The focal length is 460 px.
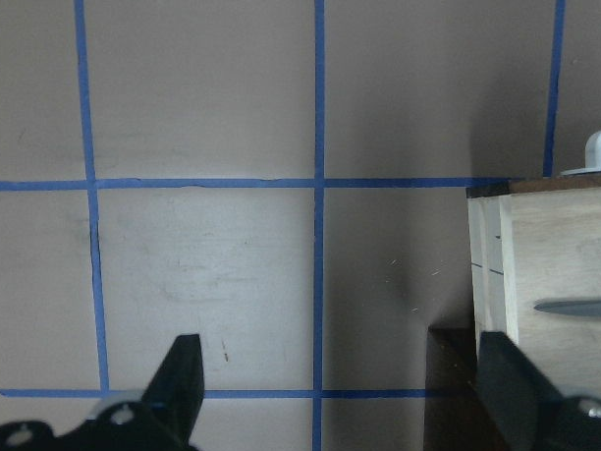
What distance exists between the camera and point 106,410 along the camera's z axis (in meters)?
0.095

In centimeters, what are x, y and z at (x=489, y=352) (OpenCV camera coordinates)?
(5.4, 3.6, 13.0)

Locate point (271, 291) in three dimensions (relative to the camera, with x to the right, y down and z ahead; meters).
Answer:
(-0.031, 0.071, 0.491)

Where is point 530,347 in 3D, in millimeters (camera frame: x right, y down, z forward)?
(191, 101, 377)

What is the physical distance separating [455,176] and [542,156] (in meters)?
0.095

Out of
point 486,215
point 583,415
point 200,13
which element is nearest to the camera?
point 583,415

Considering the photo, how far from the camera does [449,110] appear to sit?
0.482 meters

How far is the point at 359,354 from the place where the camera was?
0.496 m

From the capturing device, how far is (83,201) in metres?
0.485

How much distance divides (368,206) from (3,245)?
0.393 metres

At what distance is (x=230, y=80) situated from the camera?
0.478 m

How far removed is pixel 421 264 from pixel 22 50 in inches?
18.78

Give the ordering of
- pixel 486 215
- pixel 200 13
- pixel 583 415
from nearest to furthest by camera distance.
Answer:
pixel 583 415, pixel 486 215, pixel 200 13

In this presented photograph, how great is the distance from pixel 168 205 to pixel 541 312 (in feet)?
1.213

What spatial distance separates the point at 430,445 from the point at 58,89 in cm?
55.0

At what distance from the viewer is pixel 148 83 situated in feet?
1.569

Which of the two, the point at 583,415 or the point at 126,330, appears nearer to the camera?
the point at 583,415

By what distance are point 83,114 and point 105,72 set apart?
5.0cm

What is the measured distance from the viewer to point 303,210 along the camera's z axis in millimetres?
486

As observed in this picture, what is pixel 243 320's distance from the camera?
19.42 inches

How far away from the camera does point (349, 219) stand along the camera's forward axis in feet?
1.600

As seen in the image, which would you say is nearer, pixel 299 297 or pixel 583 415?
pixel 583 415
